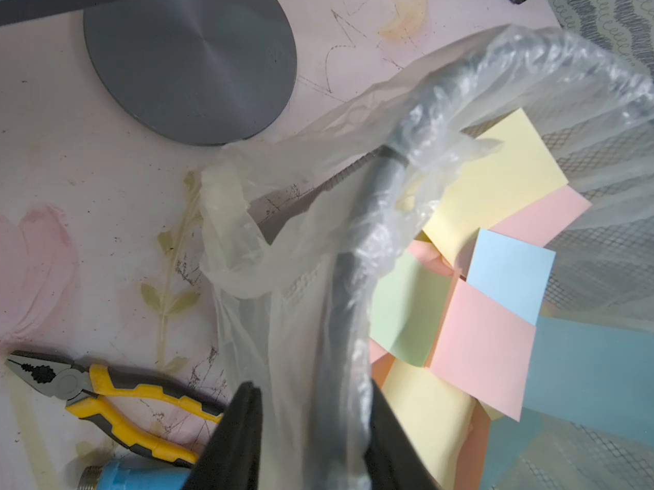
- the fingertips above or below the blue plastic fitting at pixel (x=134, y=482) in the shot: above
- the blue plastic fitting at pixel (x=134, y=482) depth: 25.7 centimeters
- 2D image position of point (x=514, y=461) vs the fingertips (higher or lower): lower
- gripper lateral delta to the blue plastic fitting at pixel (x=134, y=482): 12.8 centimeters to the left
